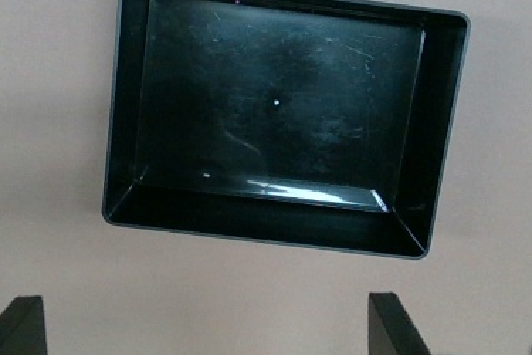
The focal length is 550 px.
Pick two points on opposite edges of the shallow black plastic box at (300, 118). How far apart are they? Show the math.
Actual span ≈ 32.7 cm
Endpoints: (114, 97), (448, 136)
Span in the image = √((448 − 114)² + (136 − 97)²) = 336 px
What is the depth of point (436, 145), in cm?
54.4
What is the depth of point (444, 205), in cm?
62.7
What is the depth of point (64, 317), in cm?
65.5
